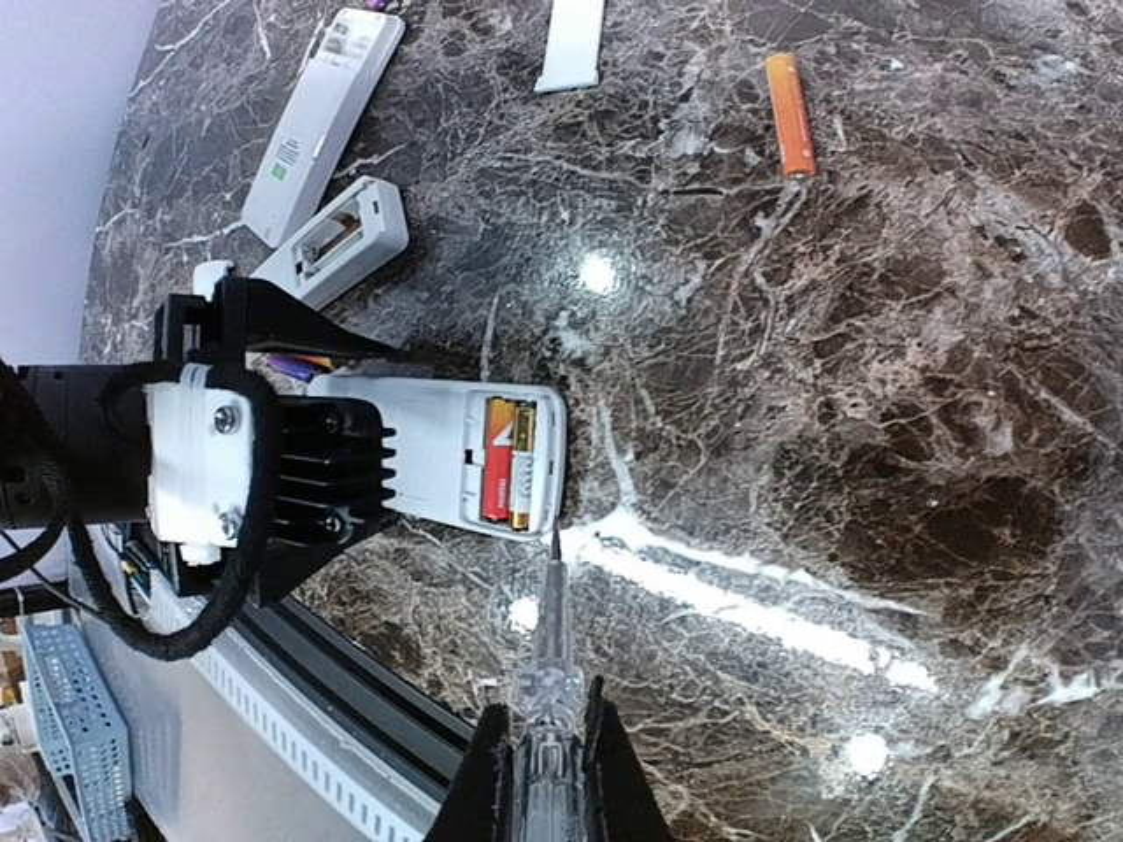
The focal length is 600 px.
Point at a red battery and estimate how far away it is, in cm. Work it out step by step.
Pixel: (500, 411)
Opposite edges: (495, 521), (501, 399)
Size in the image = sqrt((501 - 495)^2 + (521 - 399)^2) = 122 px
Physical size: about 4.4 cm
Depth = focal length * physical size / size in the image = 600 * 4.4 / 122 = 21.6 cm
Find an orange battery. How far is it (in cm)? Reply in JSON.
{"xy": [790, 106], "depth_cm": 15.8}
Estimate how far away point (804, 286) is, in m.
0.168
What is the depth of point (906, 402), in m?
0.152
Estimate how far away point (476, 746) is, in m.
0.078
